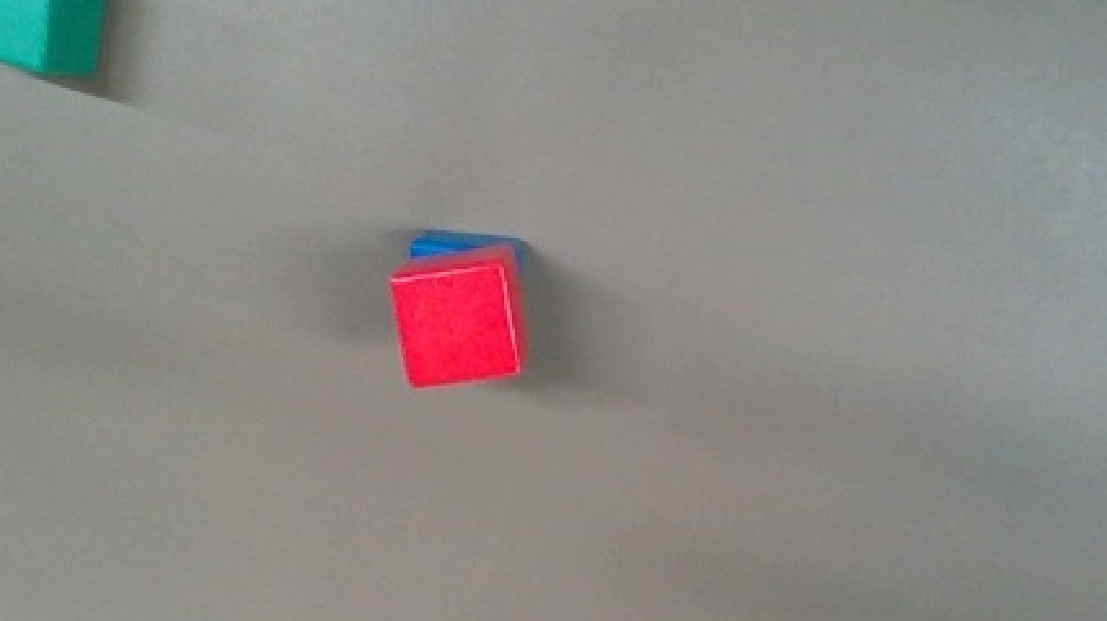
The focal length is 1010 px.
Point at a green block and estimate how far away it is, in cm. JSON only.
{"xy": [24, 9], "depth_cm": 43.7}
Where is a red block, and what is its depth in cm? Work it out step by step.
Pixel: (461, 319)
Endpoints: (451, 254), (467, 380)
Size in pixels = √((467 - 451)² + (380 - 254)²) = 127 px
Actual size ≈ 5.4 cm
Distance from the camera = focal length · actual size / size in pixels = 1010 · 5.4 / 127 = 42.9 cm
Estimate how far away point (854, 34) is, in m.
0.46
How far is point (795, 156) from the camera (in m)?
0.48
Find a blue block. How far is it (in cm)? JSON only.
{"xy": [438, 241], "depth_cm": 47.1}
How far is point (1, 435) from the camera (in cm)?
56.0
